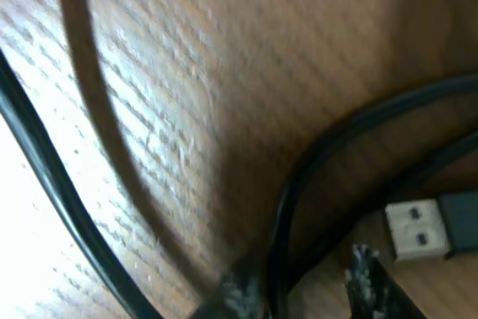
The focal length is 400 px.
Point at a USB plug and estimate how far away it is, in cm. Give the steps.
Location: (463, 225)
Opposite edges: (459, 193), (468, 251)
Span in the image = √((468 - 459)² + (251 - 193)²) = 59 px
Real span ≈ 1.4 cm
Depth = focal length × real span / span in the image = 400 × 1.4 / 59 = 9.5 cm
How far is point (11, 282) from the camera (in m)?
0.09
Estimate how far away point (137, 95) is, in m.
0.08
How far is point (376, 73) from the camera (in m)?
0.09
